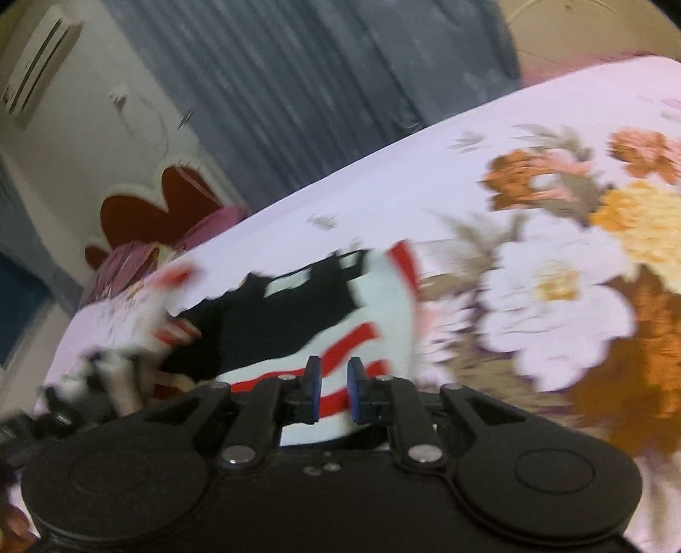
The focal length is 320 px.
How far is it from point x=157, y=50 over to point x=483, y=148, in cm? The distance is about 162.1 cm.
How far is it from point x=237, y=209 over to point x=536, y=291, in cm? The distance is about 163.5 cm.
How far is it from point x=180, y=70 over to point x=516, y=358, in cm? The distance is about 170.3 cm.
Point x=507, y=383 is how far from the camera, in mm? Maybe 167 mm.
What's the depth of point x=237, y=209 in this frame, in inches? Depth: 63.7 in.
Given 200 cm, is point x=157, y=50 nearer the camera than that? yes
